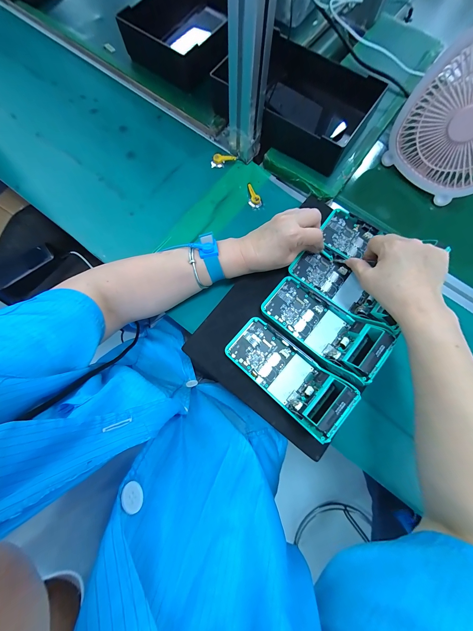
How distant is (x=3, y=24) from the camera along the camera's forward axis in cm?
51.1

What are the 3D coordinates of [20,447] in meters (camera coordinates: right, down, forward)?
(-0.137, 0.084, 0.148)

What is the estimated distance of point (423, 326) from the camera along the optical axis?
0.839ft

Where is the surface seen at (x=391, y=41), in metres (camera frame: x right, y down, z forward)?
(0.342, -0.606, 0.515)

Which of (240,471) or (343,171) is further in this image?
(343,171)

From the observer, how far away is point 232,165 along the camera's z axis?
0.429 metres

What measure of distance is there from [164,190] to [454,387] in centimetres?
48.6

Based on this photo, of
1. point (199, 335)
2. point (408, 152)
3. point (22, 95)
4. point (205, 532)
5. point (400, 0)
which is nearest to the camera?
point (205, 532)

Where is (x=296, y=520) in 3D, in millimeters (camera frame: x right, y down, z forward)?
(200, 687, 782)

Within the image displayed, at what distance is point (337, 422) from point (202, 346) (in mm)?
202

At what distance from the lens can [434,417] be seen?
9.24 inches

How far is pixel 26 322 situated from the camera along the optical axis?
0.733 ft

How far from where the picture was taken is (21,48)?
1.617 feet

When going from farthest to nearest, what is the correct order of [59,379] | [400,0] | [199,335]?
[400,0], [199,335], [59,379]

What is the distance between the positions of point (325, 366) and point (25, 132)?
2.231 ft

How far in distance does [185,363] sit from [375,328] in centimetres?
31.7

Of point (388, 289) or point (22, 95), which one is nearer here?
point (388, 289)

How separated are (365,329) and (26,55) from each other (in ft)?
2.781

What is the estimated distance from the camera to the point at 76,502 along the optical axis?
0.571 feet

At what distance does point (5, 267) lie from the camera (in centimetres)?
48.2

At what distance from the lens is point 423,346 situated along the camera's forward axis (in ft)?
0.833

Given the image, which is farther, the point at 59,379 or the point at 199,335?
the point at 199,335

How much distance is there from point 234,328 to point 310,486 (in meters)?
0.835
